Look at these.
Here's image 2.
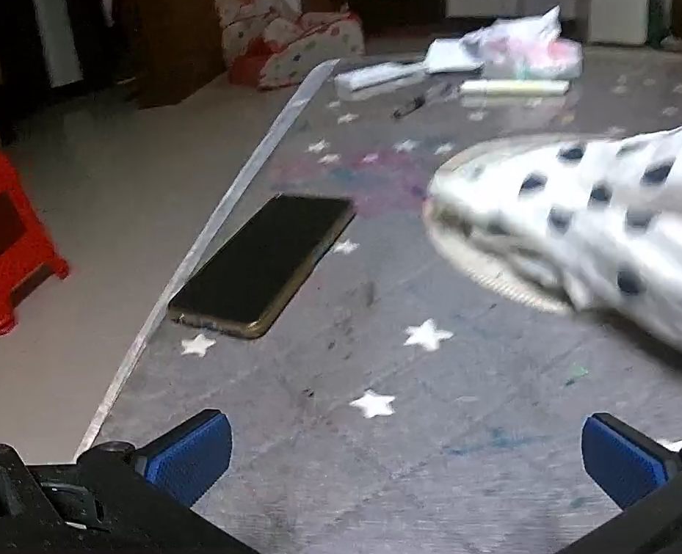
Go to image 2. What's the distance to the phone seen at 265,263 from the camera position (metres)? roughly 0.380 m
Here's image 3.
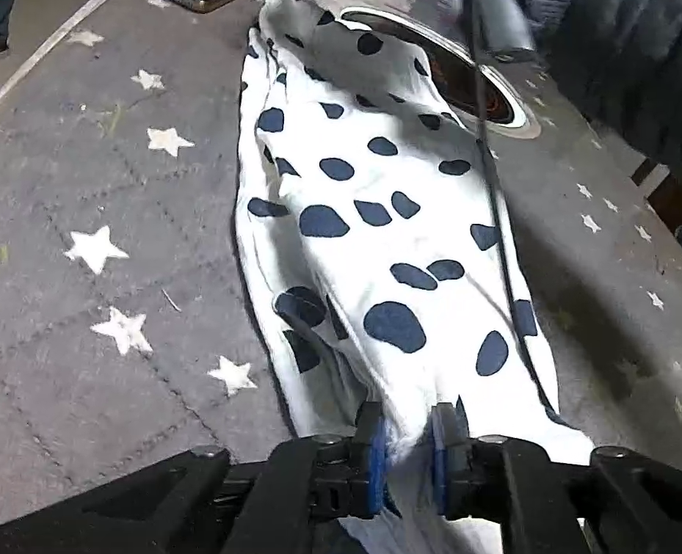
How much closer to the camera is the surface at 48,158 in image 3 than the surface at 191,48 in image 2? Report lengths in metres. 3.304 m
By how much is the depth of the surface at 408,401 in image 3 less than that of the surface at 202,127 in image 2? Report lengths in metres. 2.709 m
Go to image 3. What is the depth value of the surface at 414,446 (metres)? roughly 0.162 m
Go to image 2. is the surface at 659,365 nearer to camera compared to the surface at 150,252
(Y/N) Y
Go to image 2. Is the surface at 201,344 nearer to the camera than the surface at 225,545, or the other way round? the surface at 225,545
